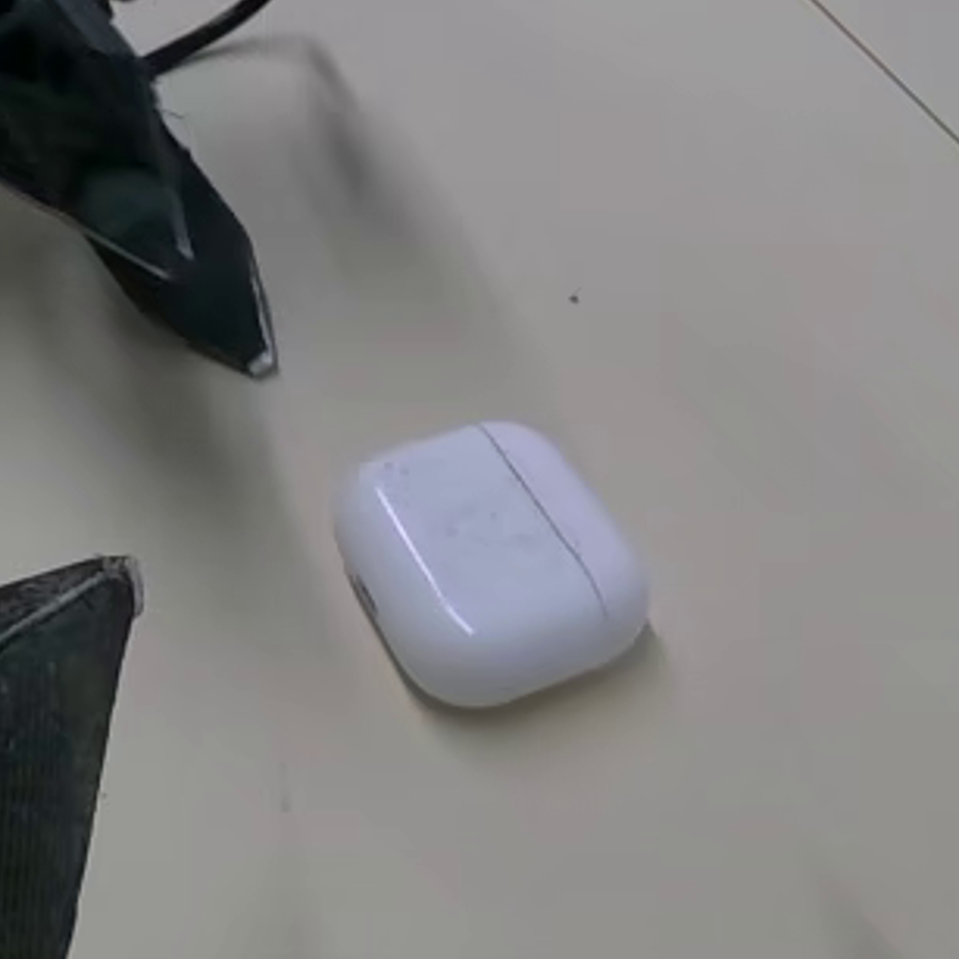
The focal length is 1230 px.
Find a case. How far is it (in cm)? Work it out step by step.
Pixel: (491, 560)
Opposite edges: (372, 620), (601, 505)
Size in the image = sqrt((601 - 372)^2 + (620 - 505)^2) = 256 px
Physical size ≈ 4.7 cm
Depth = focal length * physical size / size in the image = 1230 * 4.7 / 256 = 22.6 cm
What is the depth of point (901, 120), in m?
0.356
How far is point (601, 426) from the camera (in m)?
0.259
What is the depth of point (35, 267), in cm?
28.1
